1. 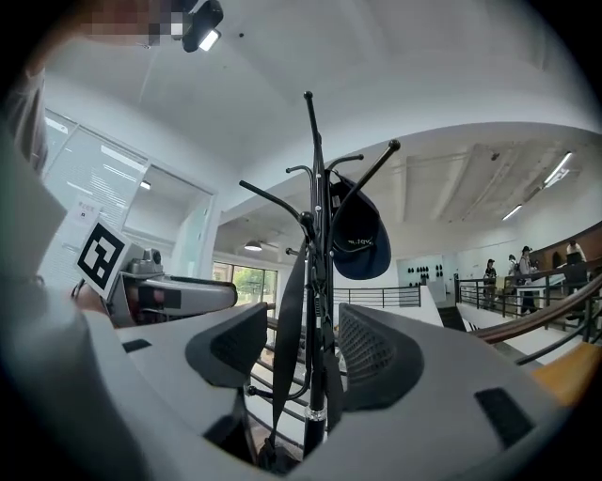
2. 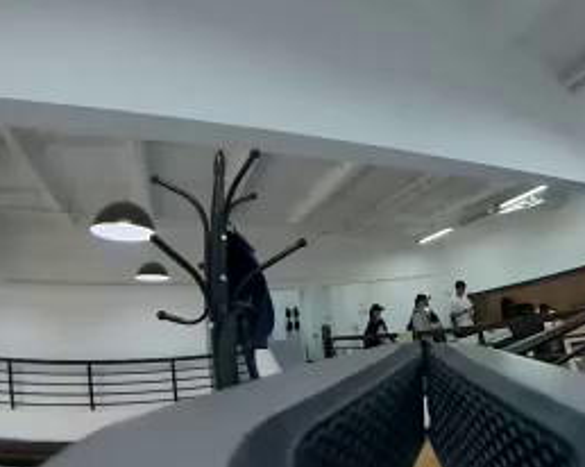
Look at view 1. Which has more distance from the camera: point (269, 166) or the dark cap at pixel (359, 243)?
Farther: point (269, 166)
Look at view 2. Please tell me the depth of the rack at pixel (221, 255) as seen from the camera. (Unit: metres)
Roughly 0.80 m from the viewpoint.
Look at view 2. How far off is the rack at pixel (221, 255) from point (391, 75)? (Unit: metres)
They're about 1.57 m apart.
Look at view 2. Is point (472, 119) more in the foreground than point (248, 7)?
no
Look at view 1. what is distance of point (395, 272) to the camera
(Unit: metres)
5.30 m.
